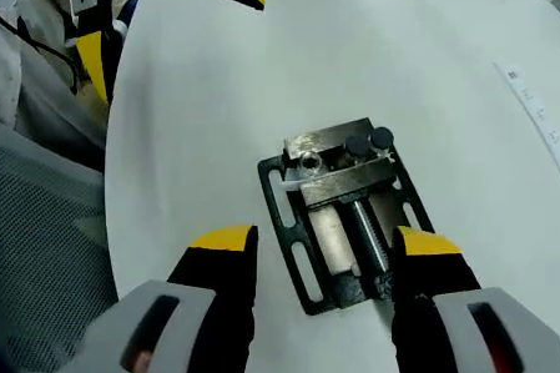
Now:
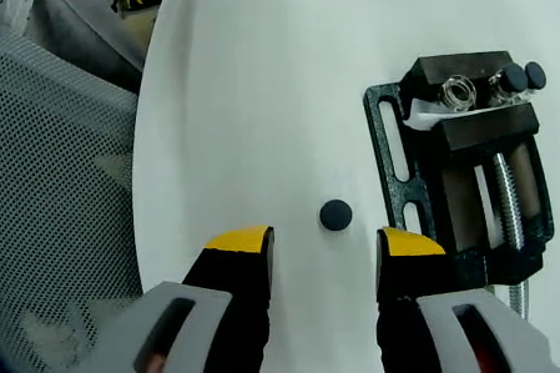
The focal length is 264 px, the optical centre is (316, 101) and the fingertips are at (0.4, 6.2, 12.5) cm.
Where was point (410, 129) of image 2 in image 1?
[287, 190]
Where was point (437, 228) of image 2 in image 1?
[317, 259]
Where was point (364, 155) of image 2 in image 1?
[264, 209]
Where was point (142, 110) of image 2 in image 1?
[108, 181]
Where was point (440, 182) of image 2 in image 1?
[311, 226]
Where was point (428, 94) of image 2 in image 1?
[294, 165]
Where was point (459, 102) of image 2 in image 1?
[311, 170]
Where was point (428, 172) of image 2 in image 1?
[304, 219]
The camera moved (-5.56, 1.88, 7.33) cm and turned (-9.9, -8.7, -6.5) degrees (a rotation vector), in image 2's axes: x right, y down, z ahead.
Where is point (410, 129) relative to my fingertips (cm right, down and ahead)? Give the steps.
Match in image 1: (287, 190)
Lens distortion: too large to triangulate
Estimated depth ~ 16.6 cm
Right of the camera ~ 6.2 cm
Down from the camera ~ 1.8 cm
From the fingertips = (right, down, depth) - fingertips = (6.2, 1.8, 16.6) - (0.4, 6.2, 12.5) = (5.8, -4.4, 4.1) cm
Is that point where the fingertips would close? no
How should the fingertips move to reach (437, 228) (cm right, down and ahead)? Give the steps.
Match in image 1: (317, 259)
Lens distortion: too large to triangulate
Estimated depth ~ 13.9 cm
Right of the camera ~ 7.5 cm
Down from the camera ~ 8.0 cm
From the fingertips = (right, down, depth) - fingertips = (7.5, 8.0, 13.9) - (0.4, 6.2, 12.5) = (7.1, 1.8, 1.4) cm
Is that point where the fingertips would close? no
